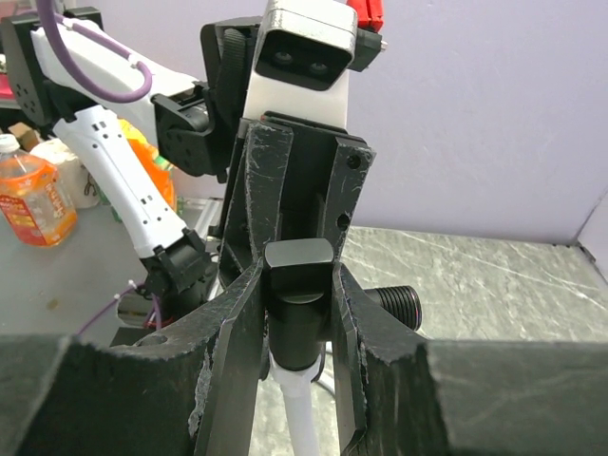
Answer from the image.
Along the viewing direction, how far away is the surface at 524,73? Don't use digits. Answer: sixty-two centimetres
Estimate the distance from the camera to the surface at 579,22. Don't use digits. Answer: fifty-six centimetres
At what distance from the camera does the surface at 366,43 appear? Don't use digits. Answer: eighteen centimetres
